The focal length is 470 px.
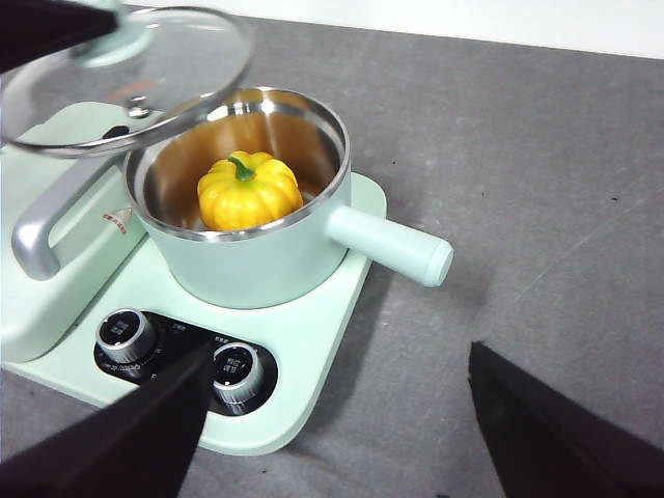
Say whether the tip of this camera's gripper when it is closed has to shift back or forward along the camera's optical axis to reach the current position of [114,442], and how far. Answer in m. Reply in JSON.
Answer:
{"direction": "back", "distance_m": 0.045}

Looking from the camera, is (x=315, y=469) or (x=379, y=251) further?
(x=315, y=469)

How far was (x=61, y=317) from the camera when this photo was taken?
1.079 ft

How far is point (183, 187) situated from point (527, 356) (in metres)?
0.302

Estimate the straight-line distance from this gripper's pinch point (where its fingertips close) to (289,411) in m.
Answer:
0.190

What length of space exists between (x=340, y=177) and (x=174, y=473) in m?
0.229

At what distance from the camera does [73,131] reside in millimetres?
443

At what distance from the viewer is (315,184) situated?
37.6 centimetres

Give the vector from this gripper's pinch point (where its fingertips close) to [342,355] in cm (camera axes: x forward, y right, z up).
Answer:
(25.5, 0.1, -5.8)

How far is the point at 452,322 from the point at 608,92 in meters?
0.399

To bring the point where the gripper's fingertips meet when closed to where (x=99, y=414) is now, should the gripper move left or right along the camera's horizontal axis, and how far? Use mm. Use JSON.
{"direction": "left", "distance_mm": 46}

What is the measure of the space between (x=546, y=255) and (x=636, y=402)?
0.460 ft

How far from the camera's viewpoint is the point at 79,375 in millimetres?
317

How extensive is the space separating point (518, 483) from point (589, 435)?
0.97 inches

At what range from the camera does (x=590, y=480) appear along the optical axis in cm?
7.1

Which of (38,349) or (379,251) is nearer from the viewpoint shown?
(379,251)

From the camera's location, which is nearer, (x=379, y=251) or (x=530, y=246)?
(x=379, y=251)

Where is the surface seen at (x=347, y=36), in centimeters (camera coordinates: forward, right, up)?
(71.6, 1.0, 32.1)

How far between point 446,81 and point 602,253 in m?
0.313

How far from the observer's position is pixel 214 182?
0.359 meters

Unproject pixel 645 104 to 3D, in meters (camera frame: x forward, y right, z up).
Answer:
(0.566, 0.368, 0.173)

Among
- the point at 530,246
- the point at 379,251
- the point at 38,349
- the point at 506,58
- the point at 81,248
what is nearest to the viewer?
the point at 379,251

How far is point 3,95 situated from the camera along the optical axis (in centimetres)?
28.0

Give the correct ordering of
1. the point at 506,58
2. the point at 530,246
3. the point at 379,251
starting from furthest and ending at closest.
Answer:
the point at 506,58
the point at 530,246
the point at 379,251

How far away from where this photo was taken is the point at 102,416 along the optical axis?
8.6 cm

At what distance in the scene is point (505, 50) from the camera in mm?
664

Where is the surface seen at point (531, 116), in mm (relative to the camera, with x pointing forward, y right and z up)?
(563, 229, 156)
